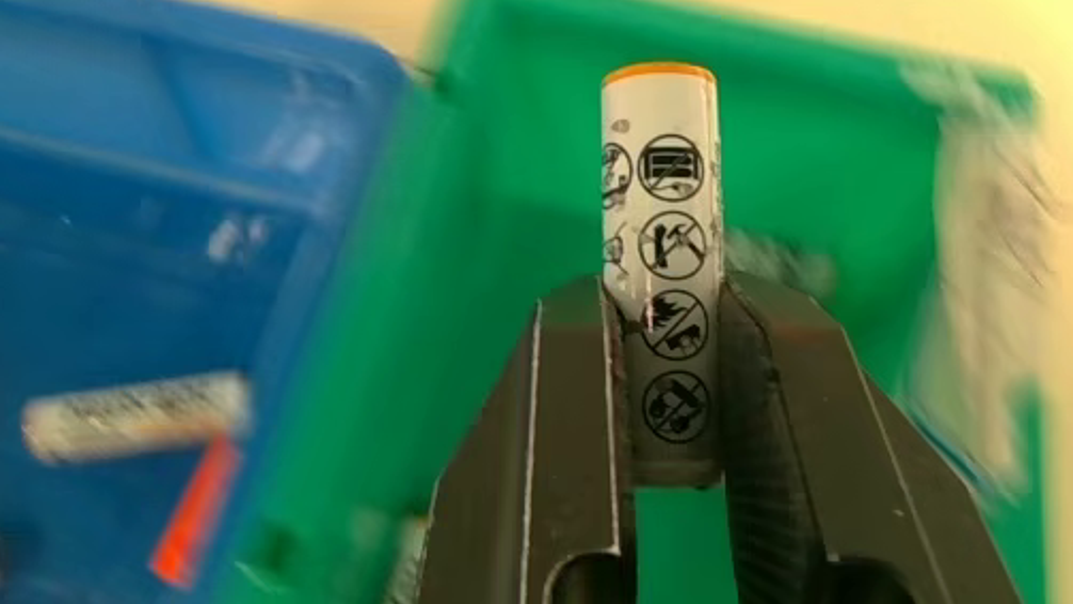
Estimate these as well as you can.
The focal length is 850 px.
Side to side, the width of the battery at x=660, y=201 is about 1.3 cm.
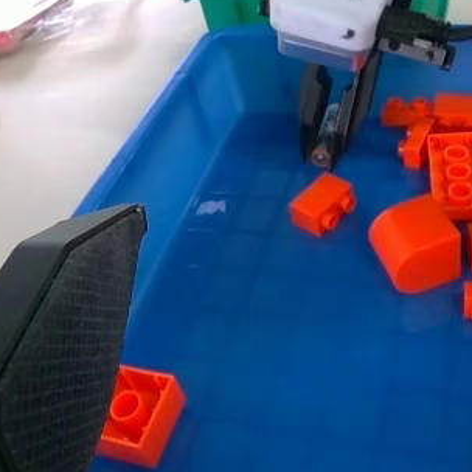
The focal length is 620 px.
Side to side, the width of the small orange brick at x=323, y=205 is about 3.3 cm.
